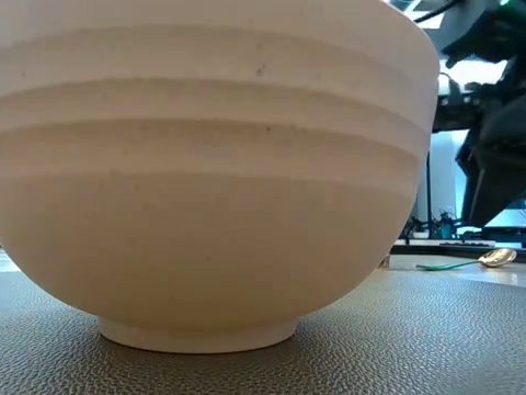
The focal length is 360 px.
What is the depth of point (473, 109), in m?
0.352
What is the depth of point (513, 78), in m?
0.342
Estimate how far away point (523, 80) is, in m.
0.337
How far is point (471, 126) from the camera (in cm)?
38.7
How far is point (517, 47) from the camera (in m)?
0.325
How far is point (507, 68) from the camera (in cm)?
35.4
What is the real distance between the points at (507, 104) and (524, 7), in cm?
8.4
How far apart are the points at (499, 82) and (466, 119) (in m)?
0.042
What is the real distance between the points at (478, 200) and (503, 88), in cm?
11.1
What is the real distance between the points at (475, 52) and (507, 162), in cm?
11.0
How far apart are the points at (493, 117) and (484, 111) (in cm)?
6.4
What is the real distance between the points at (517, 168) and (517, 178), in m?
0.009
